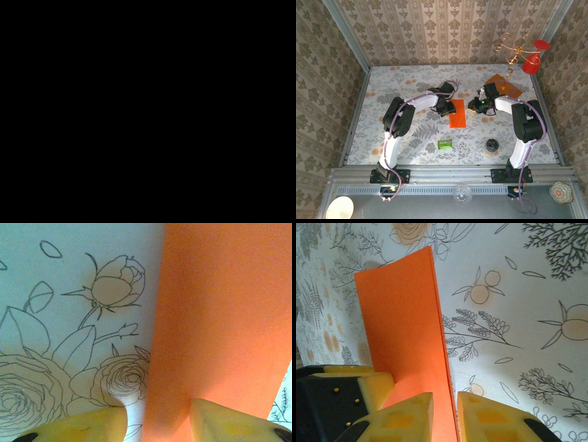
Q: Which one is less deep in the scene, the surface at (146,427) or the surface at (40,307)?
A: the surface at (40,307)
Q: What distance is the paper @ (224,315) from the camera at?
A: ~8.6 cm
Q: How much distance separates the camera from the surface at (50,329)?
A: ~6.6 cm
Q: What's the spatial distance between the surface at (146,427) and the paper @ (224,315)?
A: ~6.5 cm
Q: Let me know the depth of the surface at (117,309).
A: ~7.1 cm
